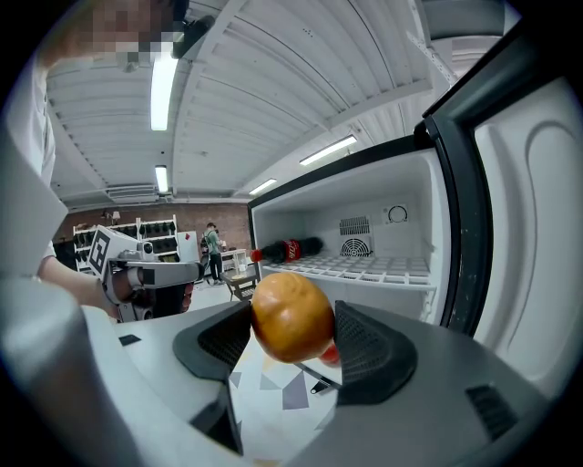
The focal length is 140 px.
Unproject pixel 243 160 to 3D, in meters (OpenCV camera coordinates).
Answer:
(-1.084, -1.643, 2.798)

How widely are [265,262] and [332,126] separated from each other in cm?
239.2

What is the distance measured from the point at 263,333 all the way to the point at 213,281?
13.997 ft

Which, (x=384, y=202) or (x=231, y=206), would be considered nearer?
(x=384, y=202)

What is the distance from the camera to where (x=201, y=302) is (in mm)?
2318

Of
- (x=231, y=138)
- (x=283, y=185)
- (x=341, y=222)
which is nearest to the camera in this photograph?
(x=283, y=185)

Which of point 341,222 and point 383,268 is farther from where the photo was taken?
point 341,222

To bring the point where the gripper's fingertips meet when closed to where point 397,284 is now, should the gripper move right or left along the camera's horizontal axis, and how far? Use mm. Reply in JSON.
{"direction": "right", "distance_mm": 145}

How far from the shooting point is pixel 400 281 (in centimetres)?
15.8

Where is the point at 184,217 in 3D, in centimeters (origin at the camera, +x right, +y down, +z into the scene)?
(-322.3, -46.5, 351.2)

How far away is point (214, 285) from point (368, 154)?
408.1 centimetres

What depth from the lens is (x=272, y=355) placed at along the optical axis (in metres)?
0.076

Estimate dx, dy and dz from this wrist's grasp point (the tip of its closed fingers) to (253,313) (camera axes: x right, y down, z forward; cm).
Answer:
(-2.0, 0.4, -1.9)

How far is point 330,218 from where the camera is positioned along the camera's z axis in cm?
42.1

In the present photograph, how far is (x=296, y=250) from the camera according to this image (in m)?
0.363

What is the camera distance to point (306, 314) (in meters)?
0.080

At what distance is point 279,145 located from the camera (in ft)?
8.154

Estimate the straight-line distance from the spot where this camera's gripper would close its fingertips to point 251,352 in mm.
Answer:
483

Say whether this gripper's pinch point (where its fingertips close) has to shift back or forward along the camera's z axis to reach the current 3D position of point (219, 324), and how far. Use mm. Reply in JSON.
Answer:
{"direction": "back", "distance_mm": 49}

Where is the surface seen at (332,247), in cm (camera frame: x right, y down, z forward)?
(12.8, 4.7, 42.8)

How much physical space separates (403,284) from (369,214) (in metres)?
0.235

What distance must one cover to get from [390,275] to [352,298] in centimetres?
25.1

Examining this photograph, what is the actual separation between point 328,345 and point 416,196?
34.2 centimetres

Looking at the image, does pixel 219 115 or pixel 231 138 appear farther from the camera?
pixel 231 138

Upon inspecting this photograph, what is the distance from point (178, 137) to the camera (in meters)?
1.371

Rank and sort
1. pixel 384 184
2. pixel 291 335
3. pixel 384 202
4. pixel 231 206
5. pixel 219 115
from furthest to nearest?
pixel 231 206 → pixel 219 115 → pixel 384 202 → pixel 384 184 → pixel 291 335

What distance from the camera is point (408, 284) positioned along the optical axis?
0.458 feet
